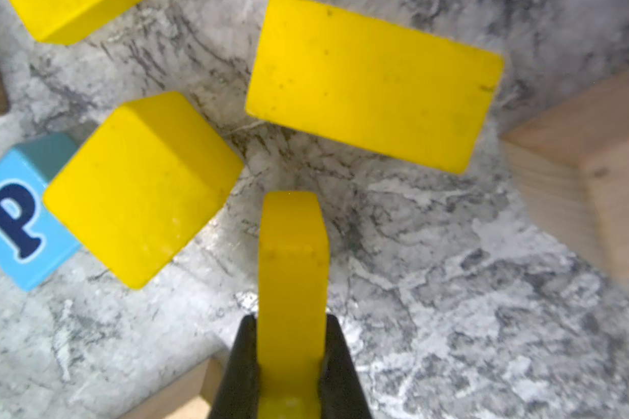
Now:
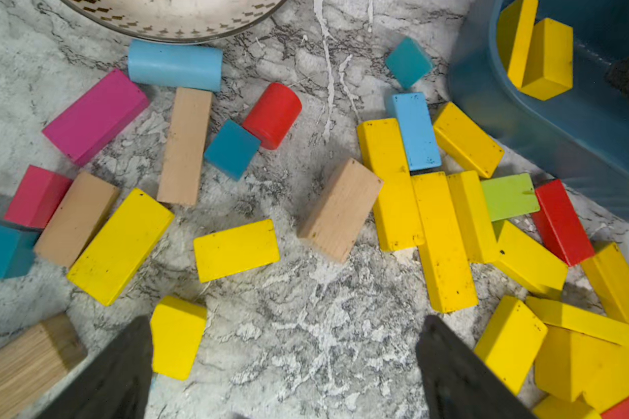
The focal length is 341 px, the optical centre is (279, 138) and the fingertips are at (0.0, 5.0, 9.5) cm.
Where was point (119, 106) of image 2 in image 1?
out of view
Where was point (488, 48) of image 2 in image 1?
out of view
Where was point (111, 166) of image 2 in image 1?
out of view
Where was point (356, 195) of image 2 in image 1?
out of view
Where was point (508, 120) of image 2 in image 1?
out of view
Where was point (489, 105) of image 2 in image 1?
out of view
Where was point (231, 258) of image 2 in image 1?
[344, 98]
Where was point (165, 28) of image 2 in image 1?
out of view
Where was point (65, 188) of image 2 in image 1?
out of view
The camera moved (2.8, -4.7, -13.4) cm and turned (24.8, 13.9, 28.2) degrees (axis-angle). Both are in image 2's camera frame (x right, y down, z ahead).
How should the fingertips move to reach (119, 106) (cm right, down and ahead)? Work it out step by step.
Same point in image 1: out of view, so can't triangulate
Depth ≈ 22.2 cm
Right of the camera ≈ -10.5 cm
Down from the camera ≈ -1.9 cm
Offset = (right, down, depth) − fingertips = (-10.5, -1.9, 22.2) − (0.0, 5.0, 9.5) = (-10.5, -6.9, 12.7) cm
Would closing now pinch that exact spot? no
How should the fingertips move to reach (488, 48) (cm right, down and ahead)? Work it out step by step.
Same point in image 1: out of view, so can't triangulate
Depth ≈ 23.7 cm
Right of the camera ≈ 14.5 cm
Down from the camera ≈ -5.9 cm
Offset = (right, down, depth) − fingertips = (14.5, -5.9, 23.7) − (0.0, 5.0, 9.5) = (14.5, -10.9, 14.2) cm
Would closing now pinch that exact spot? no
